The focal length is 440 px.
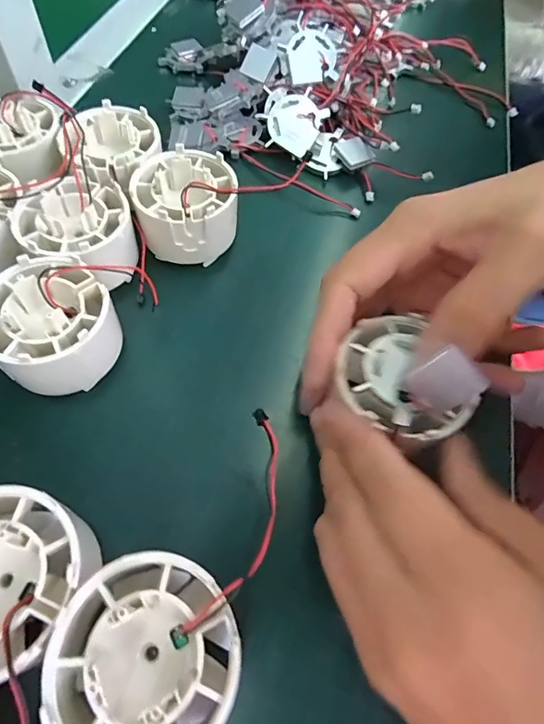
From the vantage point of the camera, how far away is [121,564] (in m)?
0.13

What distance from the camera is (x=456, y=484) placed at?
15.4cm

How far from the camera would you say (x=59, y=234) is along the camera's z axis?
0.636ft

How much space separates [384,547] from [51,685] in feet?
0.31

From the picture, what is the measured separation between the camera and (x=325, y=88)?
283 mm

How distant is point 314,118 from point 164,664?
0.28 meters

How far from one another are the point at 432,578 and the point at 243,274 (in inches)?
6.95

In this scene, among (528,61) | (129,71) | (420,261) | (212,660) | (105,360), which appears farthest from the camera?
(528,61)

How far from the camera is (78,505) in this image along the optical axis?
17.9 centimetres

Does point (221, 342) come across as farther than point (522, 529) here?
Yes

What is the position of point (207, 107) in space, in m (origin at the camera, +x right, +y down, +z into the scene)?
(-0.042, -0.165, 0.279)

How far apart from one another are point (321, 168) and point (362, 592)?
0.775 feet

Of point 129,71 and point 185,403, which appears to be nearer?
point 185,403

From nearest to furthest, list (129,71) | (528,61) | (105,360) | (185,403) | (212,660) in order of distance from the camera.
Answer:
(212,660)
(105,360)
(185,403)
(129,71)
(528,61)

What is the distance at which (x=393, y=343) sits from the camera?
0.17m

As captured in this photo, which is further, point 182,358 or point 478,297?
point 182,358

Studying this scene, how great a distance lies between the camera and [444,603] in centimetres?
11.3

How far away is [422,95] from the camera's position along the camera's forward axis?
33.6 cm

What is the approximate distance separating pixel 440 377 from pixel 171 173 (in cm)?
16.3

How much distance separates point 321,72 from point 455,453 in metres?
0.25

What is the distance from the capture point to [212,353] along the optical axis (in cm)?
23.7

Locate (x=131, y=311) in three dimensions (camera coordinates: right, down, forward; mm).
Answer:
(-72, -26, 223)

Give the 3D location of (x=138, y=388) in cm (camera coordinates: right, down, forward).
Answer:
(-6.6, 1.3, 21.7)
